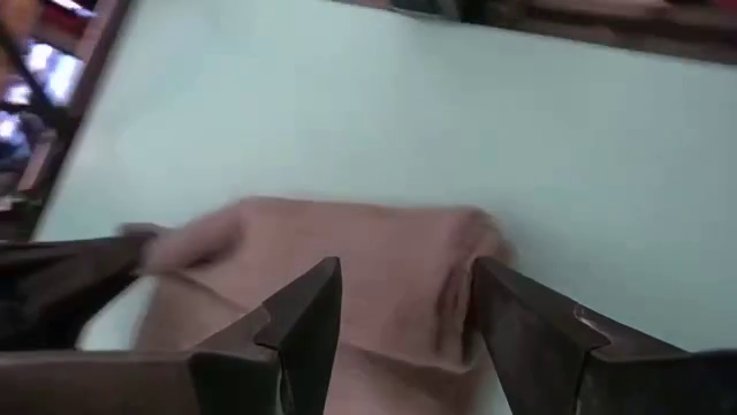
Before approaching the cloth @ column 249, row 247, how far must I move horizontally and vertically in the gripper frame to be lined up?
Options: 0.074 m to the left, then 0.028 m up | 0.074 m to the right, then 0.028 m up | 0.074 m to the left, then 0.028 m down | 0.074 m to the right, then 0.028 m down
0.074 m to the left, then 0.028 m down

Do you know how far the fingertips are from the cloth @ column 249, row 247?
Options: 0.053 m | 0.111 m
0.111 m

